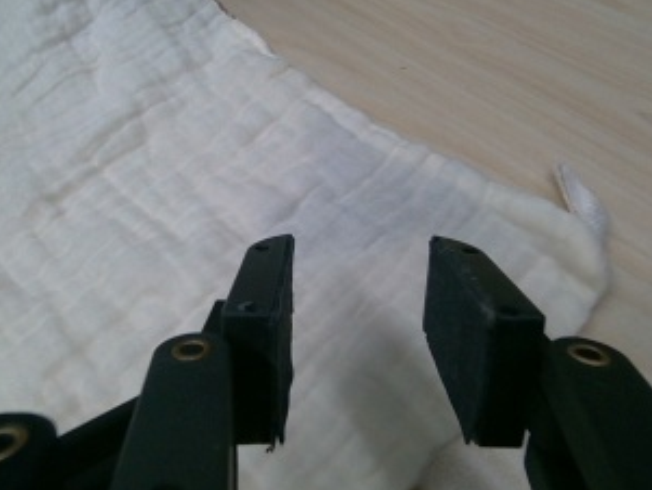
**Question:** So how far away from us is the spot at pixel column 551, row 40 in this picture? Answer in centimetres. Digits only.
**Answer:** 19.8

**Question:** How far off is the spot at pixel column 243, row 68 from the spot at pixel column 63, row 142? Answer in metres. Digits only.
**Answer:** 0.078

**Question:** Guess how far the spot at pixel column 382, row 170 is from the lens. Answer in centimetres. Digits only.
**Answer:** 16.5

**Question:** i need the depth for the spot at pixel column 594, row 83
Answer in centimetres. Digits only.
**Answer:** 18.3

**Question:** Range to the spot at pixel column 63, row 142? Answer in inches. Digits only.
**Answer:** 7.1

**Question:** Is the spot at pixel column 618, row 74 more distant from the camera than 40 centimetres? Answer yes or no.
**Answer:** No.

